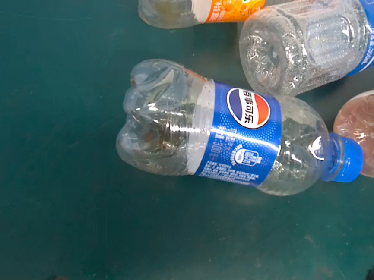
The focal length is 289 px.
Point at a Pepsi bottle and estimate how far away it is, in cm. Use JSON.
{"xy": [230, 129], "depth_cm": 15.3}
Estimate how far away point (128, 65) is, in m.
0.208
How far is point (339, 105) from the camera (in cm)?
24.7
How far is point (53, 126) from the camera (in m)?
0.183
